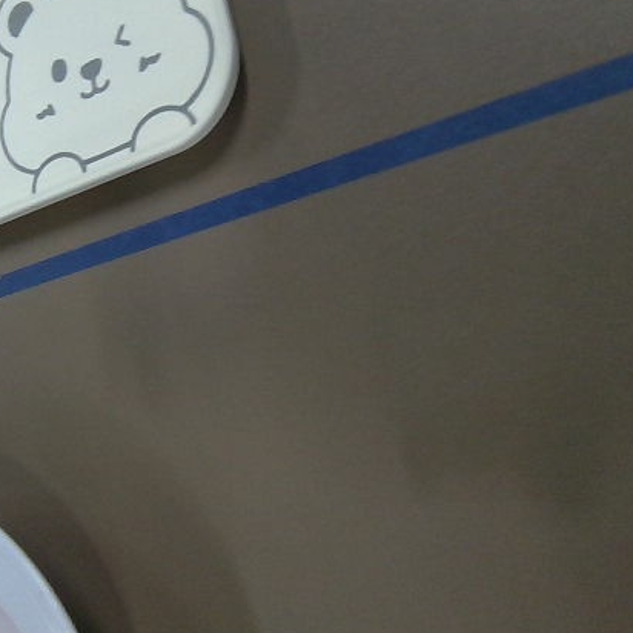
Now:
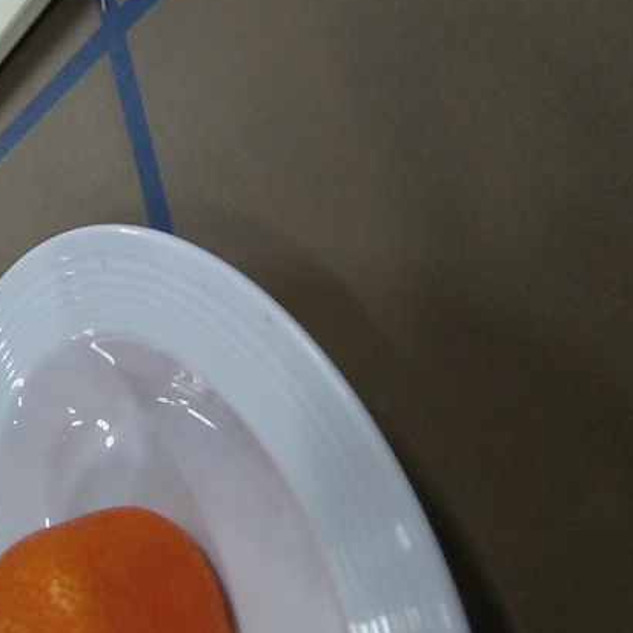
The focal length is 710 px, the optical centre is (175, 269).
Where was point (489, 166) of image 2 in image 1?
[140, 502]
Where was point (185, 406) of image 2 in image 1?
out of view
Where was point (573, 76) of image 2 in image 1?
[180, 472]
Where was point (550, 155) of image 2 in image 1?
[166, 508]
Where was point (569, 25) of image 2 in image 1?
[181, 446]
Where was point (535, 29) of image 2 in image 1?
[167, 441]
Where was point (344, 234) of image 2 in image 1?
[68, 509]
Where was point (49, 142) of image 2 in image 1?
out of view
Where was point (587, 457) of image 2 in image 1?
out of view
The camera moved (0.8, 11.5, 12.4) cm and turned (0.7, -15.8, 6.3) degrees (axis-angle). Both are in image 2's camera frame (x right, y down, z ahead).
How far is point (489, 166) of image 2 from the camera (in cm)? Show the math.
Same point in image 1: (140, 502)
Lens distortion: small
Corrected for the turn = (140, 502) rotated by (-0.7, 15.8, -6.3) degrees = (366, 510)
Disparity in y = 510 - 166 = 344 px
Pixels from centre = 510 - 269 = 241 px
Depth = (focal length × move down - pixels from centre × move ahead) / disparity = (710 × 11.5 - 241 × 12.4) / 344 = (8165 - 2988.4) / 344 = 5176.6 / 344 = 15.0 cm
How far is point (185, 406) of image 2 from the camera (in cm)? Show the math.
Same point in image 1: out of view, so can't triangulate
Depth by eye ≈ 19.4 cm
